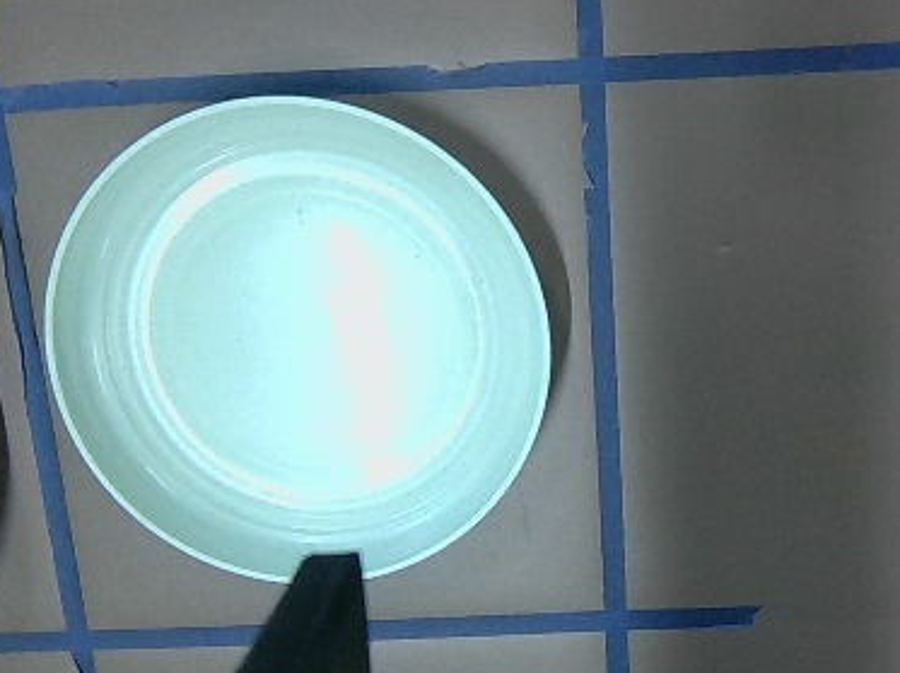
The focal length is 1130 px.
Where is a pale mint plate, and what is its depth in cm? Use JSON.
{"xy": [297, 314], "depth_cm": 45.6}
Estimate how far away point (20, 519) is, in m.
0.486
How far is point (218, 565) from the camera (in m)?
0.462
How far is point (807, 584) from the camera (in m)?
0.490
